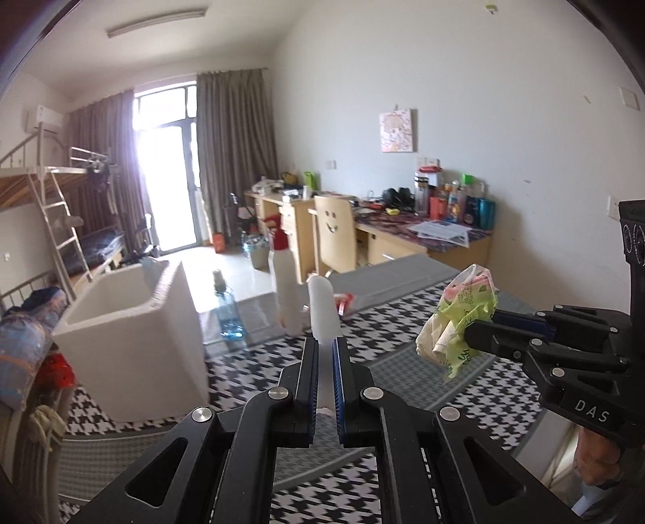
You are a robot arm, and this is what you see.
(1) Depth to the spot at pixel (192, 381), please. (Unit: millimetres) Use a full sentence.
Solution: The camera sees the spot at pixel (192, 381) at a depth of 237 millimetres.
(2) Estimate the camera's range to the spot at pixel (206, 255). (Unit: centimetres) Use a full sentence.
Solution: From the lens, the spot at pixel (206, 255) is about 307 centimetres away.
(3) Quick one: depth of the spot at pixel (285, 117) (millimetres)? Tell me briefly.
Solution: The spot at pixel (285, 117) sits 2751 millimetres from the camera.
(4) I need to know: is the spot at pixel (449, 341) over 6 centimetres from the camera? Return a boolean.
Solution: True
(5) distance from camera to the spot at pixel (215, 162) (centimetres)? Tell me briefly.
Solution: The spot at pixel (215, 162) sits 300 centimetres from the camera.
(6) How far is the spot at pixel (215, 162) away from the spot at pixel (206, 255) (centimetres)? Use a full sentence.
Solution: The Euclidean distance from the spot at pixel (215, 162) to the spot at pixel (206, 255) measures 134 centimetres.
